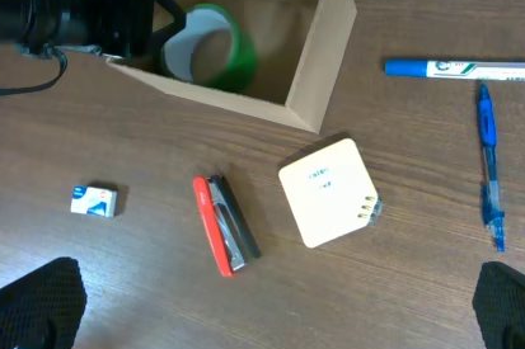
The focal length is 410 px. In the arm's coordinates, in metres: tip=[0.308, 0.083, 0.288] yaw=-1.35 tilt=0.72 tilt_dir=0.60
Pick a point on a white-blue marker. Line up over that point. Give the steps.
White-blue marker: at (407, 67)
Where the gripper would land: (383, 239)
Error right in the picture: about 0.029 m
Error up in the picture: about 0.156 m
Picture right, in the arm's axes = (cos(yaw), sin(yaw)) = (cos(-1.35), sin(-1.35)) = (0.219, -0.976)
Picture up, in the arm's axes = (-sin(yaw), cos(yaw)) = (0.976, 0.219)
Move = error right * picture right + error up * picture up = 0.029 * (0.219, -0.976) + 0.156 * (0.976, 0.219) = (0.159, 0.006) m
New position = tip + move = (0.308, 0.083) + (0.159, 0.006) = (0.467, 0.089) m
Length of the move = sqrt(0.159^2 + 0.006^2) = 0.159 m
Lined up before the move (within 0.02 m)? 0.159 >= 0.02, so no
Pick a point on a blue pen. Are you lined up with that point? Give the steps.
Blue pen: at (492, 207)
Where the gripper would land: (383, 239)
Error right in the picture: about 0.090 m
Error up in the picture: about 0.028 m
Picture right, in the arm's axes = (cos(yaw), sin(yaw)) = (cos(-1.35), sin(-1.35)) = (0.219, -0.976)
Picture up, in the arm's axes = (-sin(yaw), cos(yaw)) = (0.976, 0.219)
Move = error right * picture right + error up * picture up = 0.090 * (0.219, -0.976) + 0.028 * (0.976, 0.219) = (0.047, -0.082) m
New position = tip + move = (0.308, 0.083) + (0.047, -0.082) = (0.355, 0.001) m
Length of the move = sqrt(0.047^2 + (-0.082)^2) = 0.095 m
Lined up (within 0.02 m)? 0.095 >= 0.02, so no
